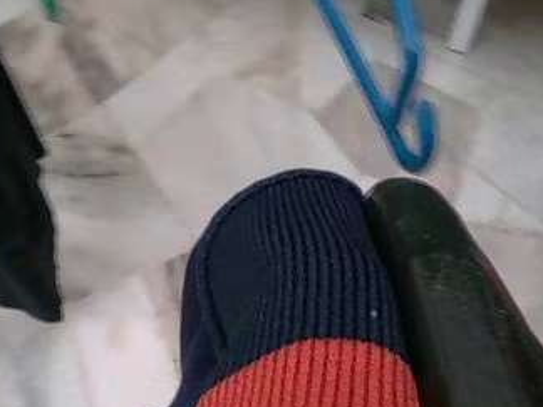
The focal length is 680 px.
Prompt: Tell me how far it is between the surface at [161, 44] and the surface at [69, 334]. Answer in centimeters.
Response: around 61.3 centimeters

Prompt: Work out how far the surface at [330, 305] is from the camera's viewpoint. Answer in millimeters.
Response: around 66 millimeters

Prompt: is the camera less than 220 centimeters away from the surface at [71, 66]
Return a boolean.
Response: true

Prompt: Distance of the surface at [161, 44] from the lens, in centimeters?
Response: around 131.9 centimeters

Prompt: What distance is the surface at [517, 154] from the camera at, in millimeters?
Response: around 1185 millimeters

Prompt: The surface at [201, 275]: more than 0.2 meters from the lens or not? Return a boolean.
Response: false

